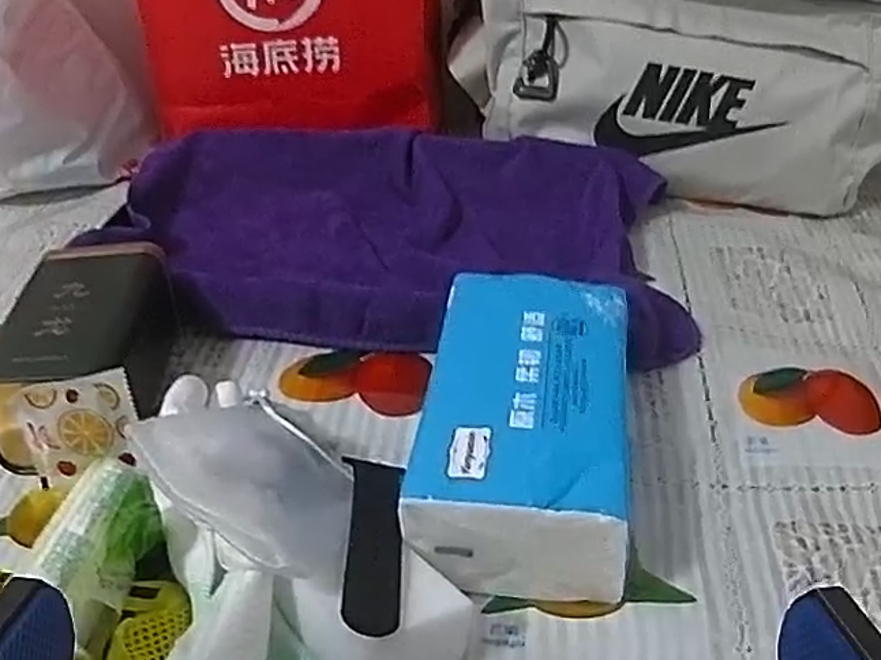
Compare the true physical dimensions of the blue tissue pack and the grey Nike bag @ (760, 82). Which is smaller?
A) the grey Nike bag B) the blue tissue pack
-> B
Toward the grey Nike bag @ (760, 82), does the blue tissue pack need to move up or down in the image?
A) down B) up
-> B
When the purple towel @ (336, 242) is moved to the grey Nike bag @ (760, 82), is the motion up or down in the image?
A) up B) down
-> A
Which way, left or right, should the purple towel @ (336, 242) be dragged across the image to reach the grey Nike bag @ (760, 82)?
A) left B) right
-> B
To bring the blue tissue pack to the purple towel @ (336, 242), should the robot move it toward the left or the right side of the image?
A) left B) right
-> A
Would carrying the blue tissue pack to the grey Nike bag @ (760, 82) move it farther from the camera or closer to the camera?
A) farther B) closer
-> A
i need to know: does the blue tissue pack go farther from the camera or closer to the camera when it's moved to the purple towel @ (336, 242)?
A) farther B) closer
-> A
